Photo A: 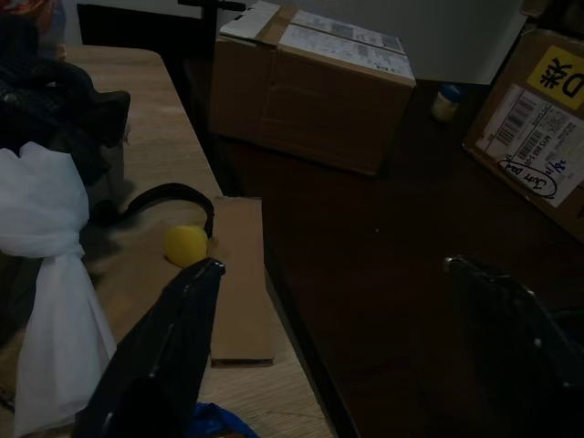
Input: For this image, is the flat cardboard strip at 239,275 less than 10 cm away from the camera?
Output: No.
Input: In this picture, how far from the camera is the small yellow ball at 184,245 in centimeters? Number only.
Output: 24.8
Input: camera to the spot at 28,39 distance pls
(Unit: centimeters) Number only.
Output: 21.4
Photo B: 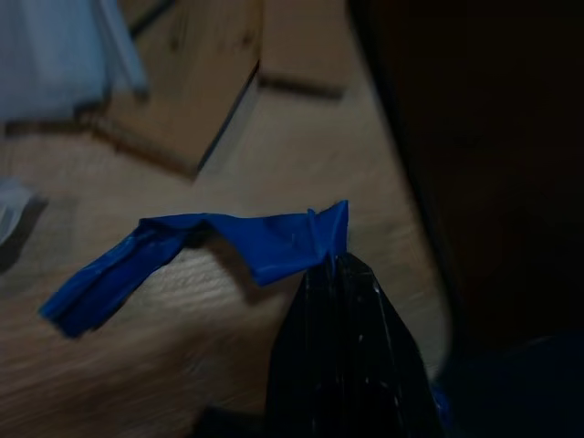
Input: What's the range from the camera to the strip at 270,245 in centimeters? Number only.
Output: 10.7
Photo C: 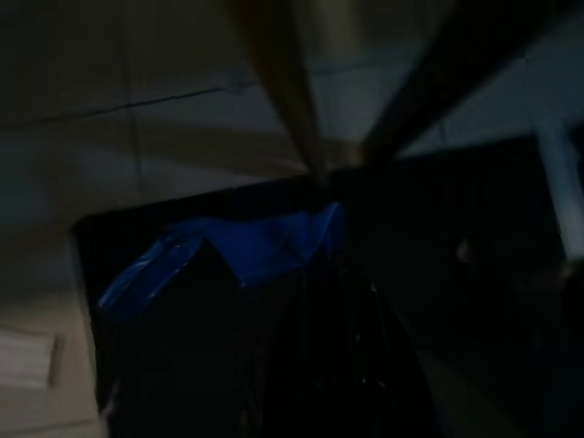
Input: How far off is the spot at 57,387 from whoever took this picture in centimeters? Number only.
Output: 69.3
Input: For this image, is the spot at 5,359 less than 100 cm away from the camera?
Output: Yes.
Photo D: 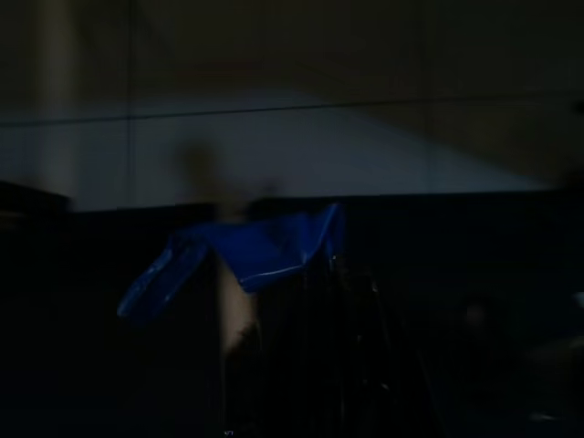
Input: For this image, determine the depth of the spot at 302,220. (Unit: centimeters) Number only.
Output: 12.7
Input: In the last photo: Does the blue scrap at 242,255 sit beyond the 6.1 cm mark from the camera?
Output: Yes.
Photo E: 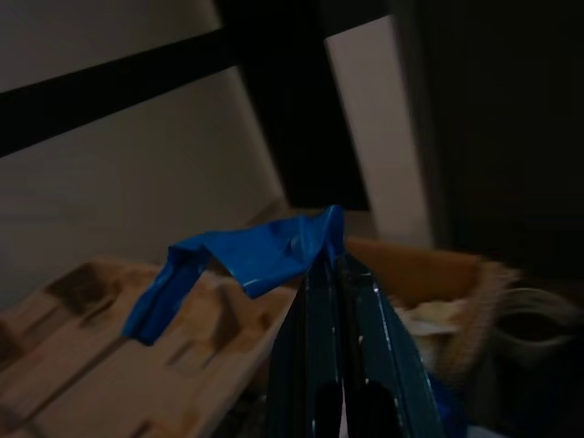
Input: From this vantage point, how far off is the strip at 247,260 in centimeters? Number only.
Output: 11.5
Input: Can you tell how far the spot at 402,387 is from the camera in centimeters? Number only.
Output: 6.6
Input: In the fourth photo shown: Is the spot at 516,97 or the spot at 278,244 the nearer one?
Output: spot at 278,244
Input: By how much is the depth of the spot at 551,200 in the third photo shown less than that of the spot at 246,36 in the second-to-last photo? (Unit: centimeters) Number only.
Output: 10.6
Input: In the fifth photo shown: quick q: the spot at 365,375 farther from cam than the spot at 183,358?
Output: No.
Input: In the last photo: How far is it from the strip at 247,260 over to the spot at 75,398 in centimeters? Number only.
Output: 32.3
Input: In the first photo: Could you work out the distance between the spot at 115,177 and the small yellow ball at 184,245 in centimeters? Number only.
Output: 8.7
